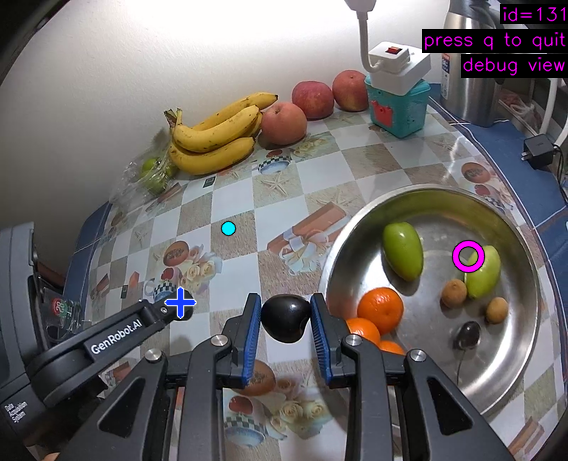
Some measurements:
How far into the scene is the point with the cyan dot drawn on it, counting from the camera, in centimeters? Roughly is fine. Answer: 27 cm
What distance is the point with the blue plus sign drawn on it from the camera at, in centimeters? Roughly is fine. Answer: 16 cm
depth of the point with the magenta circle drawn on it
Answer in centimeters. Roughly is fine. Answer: 16 cm
